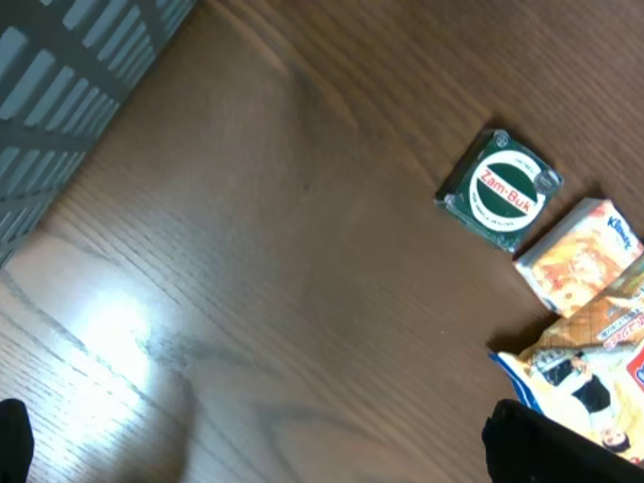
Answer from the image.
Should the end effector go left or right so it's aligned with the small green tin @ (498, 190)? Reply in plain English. For the small green tin @ (498, 190), it's right.
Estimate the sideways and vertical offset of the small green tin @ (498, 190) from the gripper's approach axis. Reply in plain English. Go 16.9 cm right and 2.6 cm down.
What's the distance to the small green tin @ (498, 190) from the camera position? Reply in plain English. Approximately 32.5 cm.
